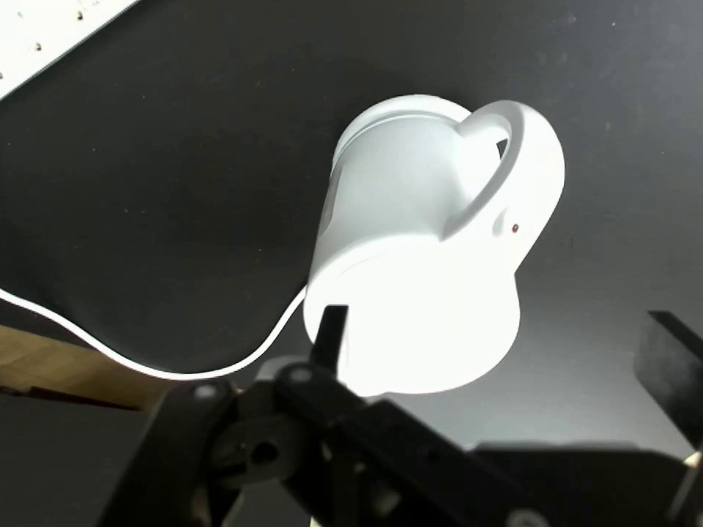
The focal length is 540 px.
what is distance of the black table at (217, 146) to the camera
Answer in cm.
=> In camera coordinates, the black table at (217, 146) has a depth of 45.5 centimeters.
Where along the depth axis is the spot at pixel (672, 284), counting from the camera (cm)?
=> The depth of the spot at pixel (672, 284) is 48.9 centimeters.
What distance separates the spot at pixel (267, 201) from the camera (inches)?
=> The spot at pixel (267, 201) is at a depth of 19.0 inches.
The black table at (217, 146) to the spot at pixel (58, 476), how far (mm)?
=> The black table at (217, 146) and the spot at pixel (58, 476) are 1300 millimeters apart.
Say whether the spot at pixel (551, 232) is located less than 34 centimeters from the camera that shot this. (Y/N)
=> N.
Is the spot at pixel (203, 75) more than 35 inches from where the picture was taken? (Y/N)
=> N.
